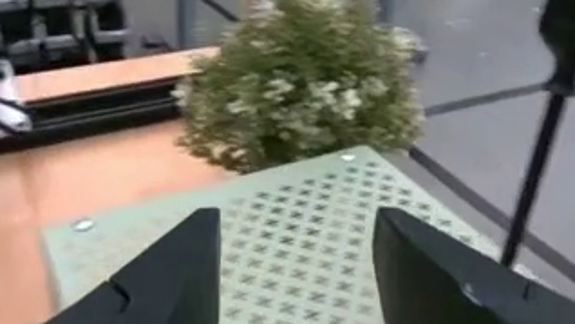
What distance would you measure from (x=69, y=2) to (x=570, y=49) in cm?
213.3

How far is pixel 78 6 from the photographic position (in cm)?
207.4

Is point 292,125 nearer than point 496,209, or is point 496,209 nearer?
point 292,125

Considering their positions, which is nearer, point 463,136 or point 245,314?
point 245,314

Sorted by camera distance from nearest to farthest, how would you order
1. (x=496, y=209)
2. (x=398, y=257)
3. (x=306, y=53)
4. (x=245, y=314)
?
(x=398, y=257), (x=245, y=314), (x=306, y=53), (x=496, y=209)

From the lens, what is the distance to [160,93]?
689 mm

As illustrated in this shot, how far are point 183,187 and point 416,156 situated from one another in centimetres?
175.8

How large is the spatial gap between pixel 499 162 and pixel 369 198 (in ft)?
6.676

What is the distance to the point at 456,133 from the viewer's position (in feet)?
7.884

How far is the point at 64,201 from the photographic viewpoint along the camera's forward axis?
53.4cm

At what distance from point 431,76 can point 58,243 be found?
2693 millimetres

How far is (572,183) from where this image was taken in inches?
84.80

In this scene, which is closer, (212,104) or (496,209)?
(212,104)

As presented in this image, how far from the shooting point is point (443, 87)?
2.741 metres

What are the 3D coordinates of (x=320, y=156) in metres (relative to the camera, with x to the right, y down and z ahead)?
(0.022, -0.004, 0.403)

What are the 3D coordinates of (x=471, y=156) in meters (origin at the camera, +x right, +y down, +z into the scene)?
(0.681, -0.023, 2.255)

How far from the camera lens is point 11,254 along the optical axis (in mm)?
470

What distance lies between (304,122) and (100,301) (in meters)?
0.342

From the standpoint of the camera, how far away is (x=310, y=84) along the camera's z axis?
40.5 cm

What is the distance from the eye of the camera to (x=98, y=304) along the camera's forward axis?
6.7 cm

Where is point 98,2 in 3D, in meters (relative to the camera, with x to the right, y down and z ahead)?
(-0.707, -0.593, 2.095)

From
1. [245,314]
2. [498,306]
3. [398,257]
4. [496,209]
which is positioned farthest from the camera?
[496,209]

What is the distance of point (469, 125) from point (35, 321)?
2247mm
